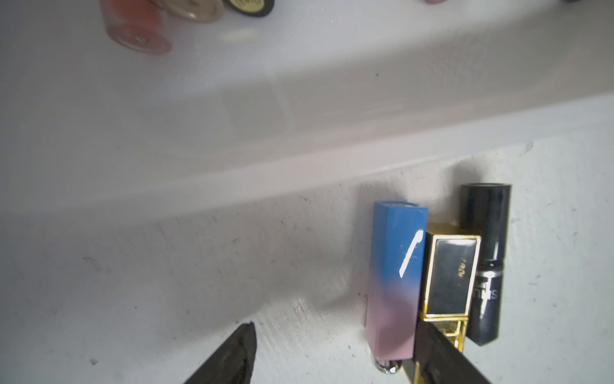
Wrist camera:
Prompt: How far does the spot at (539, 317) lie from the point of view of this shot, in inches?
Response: 5.2 in

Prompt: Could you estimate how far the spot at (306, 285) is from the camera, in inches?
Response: 4.5 in

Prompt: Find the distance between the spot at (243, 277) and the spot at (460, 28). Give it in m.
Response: 0.156 m

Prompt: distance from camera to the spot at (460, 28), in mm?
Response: 101 mm

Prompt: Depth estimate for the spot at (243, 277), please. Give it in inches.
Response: 4.4 in

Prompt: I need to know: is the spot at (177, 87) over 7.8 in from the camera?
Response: No

